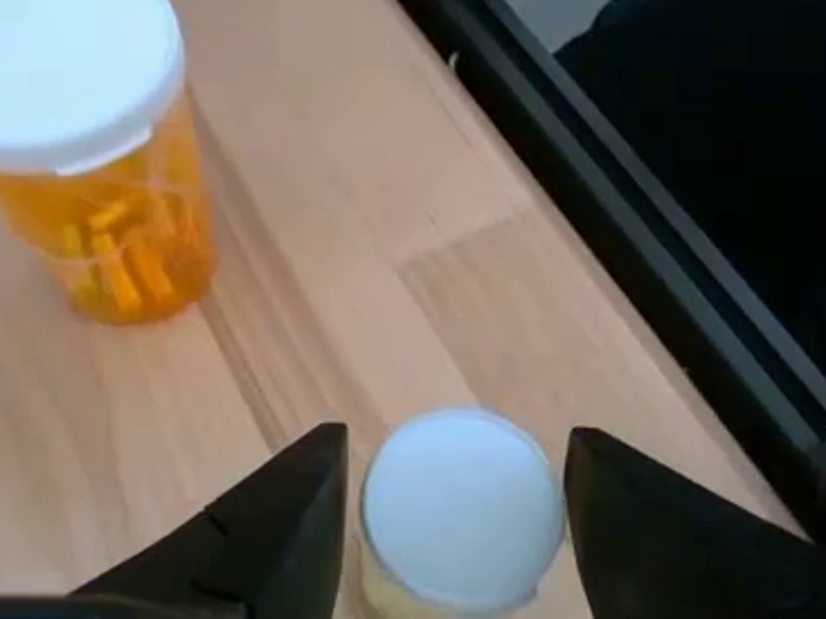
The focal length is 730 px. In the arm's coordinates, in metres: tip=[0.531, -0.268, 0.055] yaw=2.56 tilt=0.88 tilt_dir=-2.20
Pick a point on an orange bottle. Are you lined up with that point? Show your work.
Orange bottle: at (52, 138)
Spot straight below the gripper: (460, 464)
Error right in the image ~ -0.065 m
Error up in the image ~ 0.046 m
Image right, in the arm's axes = (cos(yaw), sin(yaw)) = (cos(2.56), sin(2.56)) = (-0.836, 0.549)
Image up, in the arm's axes = (-sin(yaw), cos(yaw)) = (-0.549, -0.836)
Move = error right * image right + error up * image up = -0.065 * (-0.836, 0.549) + 0.046 * (-0.549, -0.836) = (0.029, -0.074) m
Goal = tip + move = (0.531, -0.268) + (0.029, -0.074) = (0.560, -0.342) m
Length of the move = sqrt(0.029**2 + (-0.074)**2) = 0.079 m
Lined up (within 0.02 m)? 0.079 >= 0.02, so no
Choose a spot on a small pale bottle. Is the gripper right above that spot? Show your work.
Small pale bottle: at (453, 514)
Spot straight below the gripper: (460, 464)
Error right in the image ~ -0.002 m
Error up in the image ~ -0.011 m
Image right, in the arm's axes = (cos(yaw), sin(yaw)) = (cos(2.56), sin(2.56)) = (-0.836, 0.549)
Image up, in the arm's axes = (-sin(yaw), cos(yaw)) = (-0.549, -0.836)
Move = error right * image right + error up * image up = -0.002 * (-0.836, 0.549) + (-0.011) * (-0.549, -0.836) = (0.008, 0.008) m
Goal = tip + move = (0.531, -0.268) + (0.008, 0.008) = (0.539, -0.260) m
Length of the move = sqrt(0.008**2 + 0.008**2) = 0.011 m
Lined up (within 0.02 m)? 0.011 < 0.02, so yes
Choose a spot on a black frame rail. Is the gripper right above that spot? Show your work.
Black frame rail: at (656, 262)
Spot straight below the gripper: (460, 464)
Error right in the image ~ 0.059 m
Error up in the image ~ 0.071 m
Image right, in the arm's axes = (cos(yaw), sin(yaw)) = (cos(2.56), sin(2.56)) = (-0.836, 0.549)
Image up, in the arm's axes = (-sin(yaw), cos(yaw)) = (-0.549, -0.836)
Move = error right * image right + error up * image up = 0.059 * (-0.836, 0.549) + 0.071 * (-0.549, -0.836) = (-0.088, -0.027) m
Goal = tip + move = (0.531, -0.268) + (-0.088, -0.027) = (0.443, -0.295) m
Length of the move = sqrt((-0.088)**2 + (-0.027)**2) = 0.092 m
Lined up (within 0.02 m)? 0.092 >= 0.02, so no
